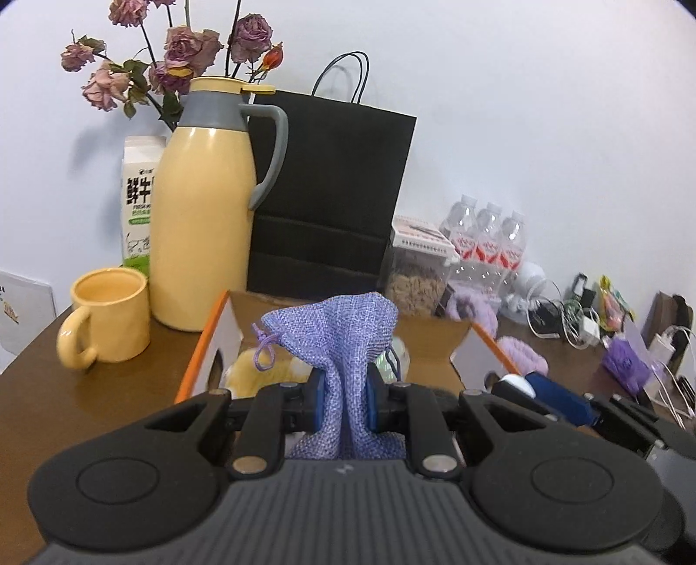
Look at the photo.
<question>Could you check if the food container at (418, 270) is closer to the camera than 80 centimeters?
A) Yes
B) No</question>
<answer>A</answer>
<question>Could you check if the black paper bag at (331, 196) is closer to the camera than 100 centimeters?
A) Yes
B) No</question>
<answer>A</answer>
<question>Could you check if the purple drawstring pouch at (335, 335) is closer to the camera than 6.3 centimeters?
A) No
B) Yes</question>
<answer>A</answer>
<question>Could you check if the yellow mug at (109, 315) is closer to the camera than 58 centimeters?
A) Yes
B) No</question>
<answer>A</answer>
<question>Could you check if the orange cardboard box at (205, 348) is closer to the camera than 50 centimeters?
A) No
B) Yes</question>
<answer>B</answer>
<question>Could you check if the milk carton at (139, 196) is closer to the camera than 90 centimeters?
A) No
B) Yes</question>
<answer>B</answer>
